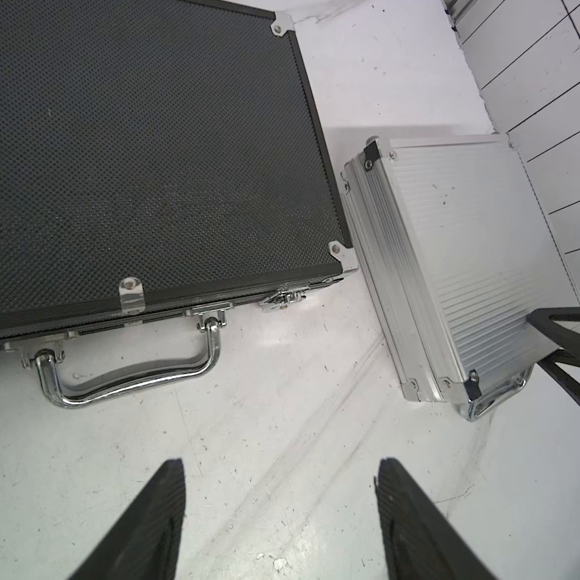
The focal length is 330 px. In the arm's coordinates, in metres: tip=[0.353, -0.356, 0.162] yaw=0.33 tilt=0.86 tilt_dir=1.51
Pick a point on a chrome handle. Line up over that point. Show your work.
Chrome handle: pixel (153, 377)
Where the gripper would land: (178, 428)
Offset right in the picture ≈ -0.020 m
Offset up in the picture ≈ 0.030 m
Picture right, in the arm's axes = (cos(yaw), sin(yaw)) = (cos(0.33), sin(0.33)) = (0.946, 0.324)
Picture up, in the arm's axes = (-sin(yaw), cos(yaw)) = (-0.324, 0.946)
Move = offset right × picture right + offset up × picture up = -0.020 × (0.946, 0.324) + 0.030 × (-0.324, 0.946) = (-0.029, 0.022) m
New position = tip + move = (0.353, -0.356) + (-0.029, 0.022) = (0.324, -0.334) m
Distance to move = √((-0.029)² + 0.022²) = 0.036 m
Already lined up (within 0.02 m)? 0.036 ≥ 0.02, so no
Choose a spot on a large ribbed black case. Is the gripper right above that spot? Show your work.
Large ribbed black case: pixel (34, 145)
Where the gripper would land: (178, 428)
Offset right in the picture ≈ -0.093 m
Offset up in the picture ≈ 0.132 m
Picture right, in the arm's axes = (cos(yaw), sin(yaw)) = (cos(0.33), sin(0.33)) = (0.946, 0.324)
Picture up, in the arm's axes = (-sin(yaw), cos(yaw)) = (-0.324, 0.946)
Move = offset right × picture right + offset up × picture up = -0.093 × (0.946, 0.324) + 0.132 × (-0.324, 0.946) = (-0.131, 0.095) m
New position = tip + move = (0.353, -0.356) + (-0.131, 0.095) = (0.222, -0.261) m
Distance to move = √((-0.131)² + 0.095²) = 0.162 m
Lined up (within 0.02 m)? 0.162 ≥ 0.02, so no
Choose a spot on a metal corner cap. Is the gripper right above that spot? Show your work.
Metal corner cap: pixel (280, 26)
Where the gripper would land: (178, 428)
Offset right in the picture ≈ 0.042 m
Offset up in the picture ≈ 0.267 m
Picture right, in the arm's axes = (cos(yaw), sin(yaw)) = (cos(0.33), sin(0.33)) = (0.946, 0.324)
Picture up, in the arm's axes = (-sin(yaw), cos(yaw)) = (-0.324, 0.946)
Move = offset right × picture right + offset up × picture up = 0.042 × (0.946, 0.324) + 0.267 × (-0.324, 0.946) = (-0.047, 0.266) m
New position = tip + move = (0.353, -0.356) + (-0.047, 0.266) = (0.306, -0.090) m
Distance to move = √((-0.047)² + 0.266²) = 0.270 m
Lined up (within 0.02 m)? 0.270 ≥ 0.02, so no
